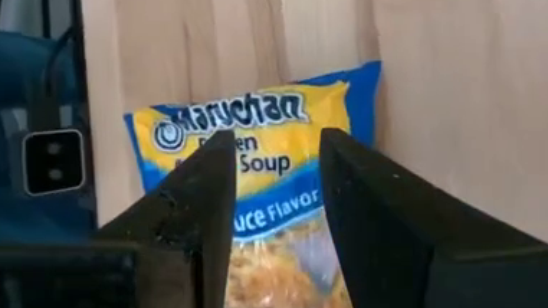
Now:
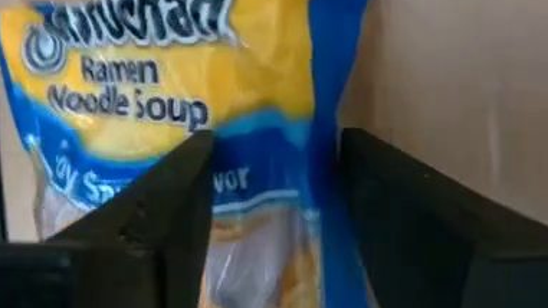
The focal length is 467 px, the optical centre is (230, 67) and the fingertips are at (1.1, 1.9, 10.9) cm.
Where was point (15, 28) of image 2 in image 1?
[146, 123]
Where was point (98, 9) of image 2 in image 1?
[215, 108]
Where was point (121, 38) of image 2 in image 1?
[230, 124]
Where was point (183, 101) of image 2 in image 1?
[274, 158]
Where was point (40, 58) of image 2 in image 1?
[166, 141]
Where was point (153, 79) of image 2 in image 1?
[254, 147]
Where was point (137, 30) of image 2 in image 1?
[243, 119]
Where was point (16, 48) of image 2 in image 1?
[148, 136]
